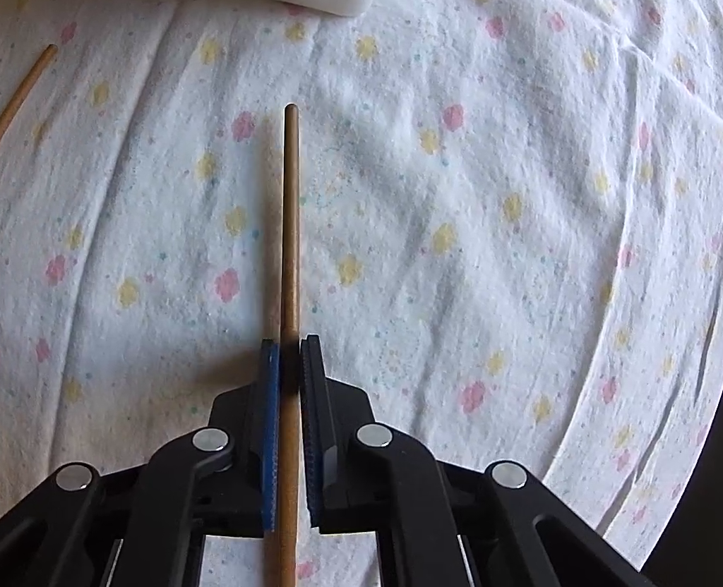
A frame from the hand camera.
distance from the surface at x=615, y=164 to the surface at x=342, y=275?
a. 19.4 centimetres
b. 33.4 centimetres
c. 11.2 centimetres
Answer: c
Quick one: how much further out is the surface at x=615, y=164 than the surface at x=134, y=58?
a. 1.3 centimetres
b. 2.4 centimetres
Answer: b
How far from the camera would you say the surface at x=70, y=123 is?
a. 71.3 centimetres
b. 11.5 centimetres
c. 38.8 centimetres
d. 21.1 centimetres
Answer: b
